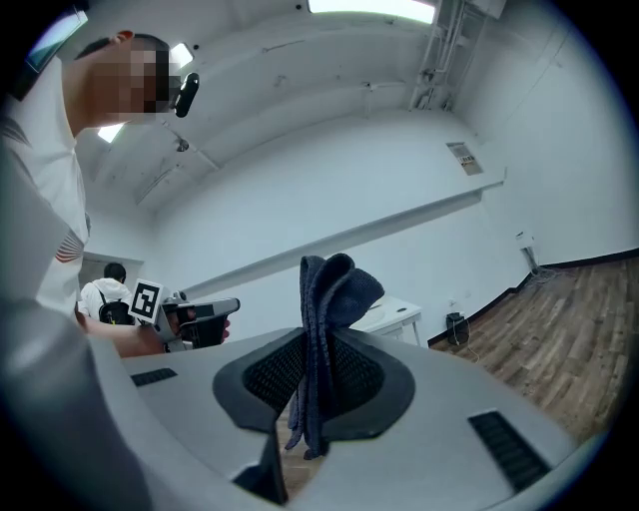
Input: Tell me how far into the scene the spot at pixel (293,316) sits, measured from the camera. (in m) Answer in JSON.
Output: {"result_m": 1.55}
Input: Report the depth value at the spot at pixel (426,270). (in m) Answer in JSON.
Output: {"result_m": 1.43}
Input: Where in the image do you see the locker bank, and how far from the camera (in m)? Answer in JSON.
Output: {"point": null, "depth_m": null}
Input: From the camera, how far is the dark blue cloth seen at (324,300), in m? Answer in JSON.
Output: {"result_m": 0.10}
